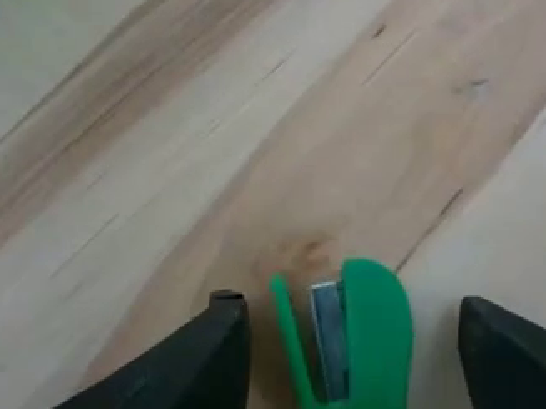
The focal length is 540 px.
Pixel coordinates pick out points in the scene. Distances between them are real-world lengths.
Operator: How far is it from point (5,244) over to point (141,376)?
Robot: 6.6 centimeters
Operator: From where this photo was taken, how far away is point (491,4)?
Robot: 13.1 centimeters
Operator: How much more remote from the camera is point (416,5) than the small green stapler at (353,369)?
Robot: 3.2 centimeters
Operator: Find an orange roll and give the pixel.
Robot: I'd need a view that shows the orange roll, and this one doesn't.
